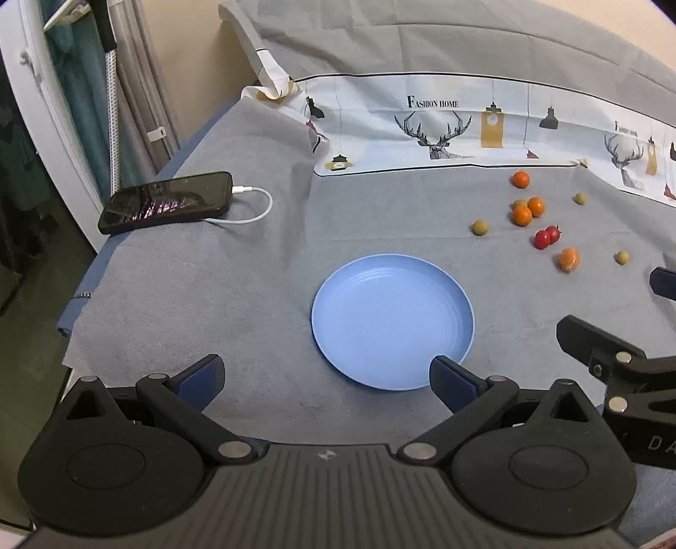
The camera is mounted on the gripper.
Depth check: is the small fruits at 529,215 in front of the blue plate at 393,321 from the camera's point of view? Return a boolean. false
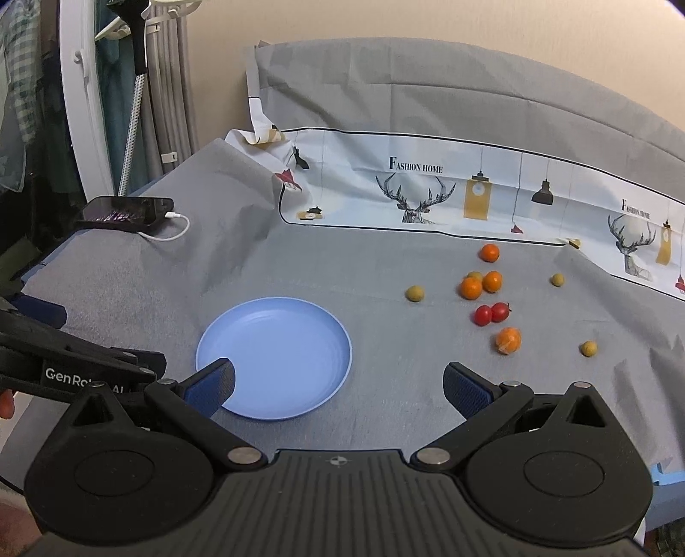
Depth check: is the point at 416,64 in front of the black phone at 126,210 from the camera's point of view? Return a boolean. false
